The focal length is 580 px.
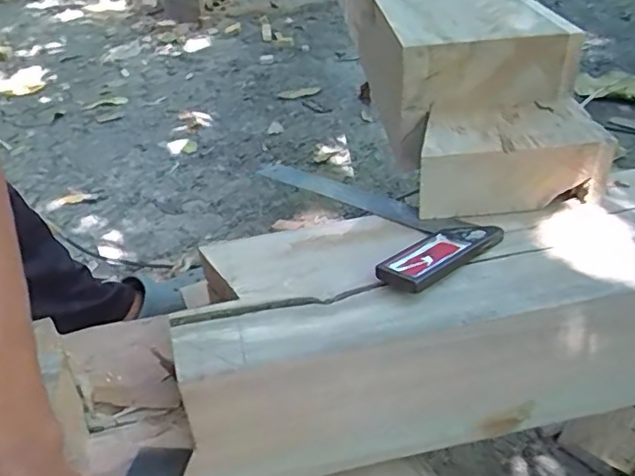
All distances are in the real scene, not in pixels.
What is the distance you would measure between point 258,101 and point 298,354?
4.349 ft

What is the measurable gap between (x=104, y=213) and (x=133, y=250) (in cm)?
16.0

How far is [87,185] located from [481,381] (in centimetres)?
105.1

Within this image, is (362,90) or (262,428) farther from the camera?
(362,90)

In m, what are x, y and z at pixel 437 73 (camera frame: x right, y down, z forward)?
(0.115, -0.159, 0.560)

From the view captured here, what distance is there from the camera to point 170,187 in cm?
125.7

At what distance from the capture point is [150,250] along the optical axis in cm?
107.6

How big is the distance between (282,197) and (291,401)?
32.34 inches

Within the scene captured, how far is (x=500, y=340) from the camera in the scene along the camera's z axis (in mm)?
419

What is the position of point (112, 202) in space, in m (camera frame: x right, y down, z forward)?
(-0.429, -0.074, 1.215)

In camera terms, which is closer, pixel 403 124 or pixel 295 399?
pixel 295 399

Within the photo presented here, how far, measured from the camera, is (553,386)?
464 mm

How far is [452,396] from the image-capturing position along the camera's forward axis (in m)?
0.440

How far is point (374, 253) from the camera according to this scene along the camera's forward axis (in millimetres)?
490

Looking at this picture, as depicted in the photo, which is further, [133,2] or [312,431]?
[133,2]

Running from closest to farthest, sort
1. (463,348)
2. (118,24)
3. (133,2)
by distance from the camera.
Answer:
(463,348) < (118,24) < (133,2)

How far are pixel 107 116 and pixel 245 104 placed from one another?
0.372 m

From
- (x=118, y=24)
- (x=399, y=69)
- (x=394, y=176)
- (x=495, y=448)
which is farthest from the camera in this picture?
(x=118, y=24)

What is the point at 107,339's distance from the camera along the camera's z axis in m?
0.531

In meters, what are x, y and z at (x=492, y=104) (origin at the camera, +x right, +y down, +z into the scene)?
(0.170, -0.131, 0.566)

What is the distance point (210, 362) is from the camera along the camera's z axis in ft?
1.310

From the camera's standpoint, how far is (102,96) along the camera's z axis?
1.708m

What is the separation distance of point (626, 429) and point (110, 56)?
1.916 meters
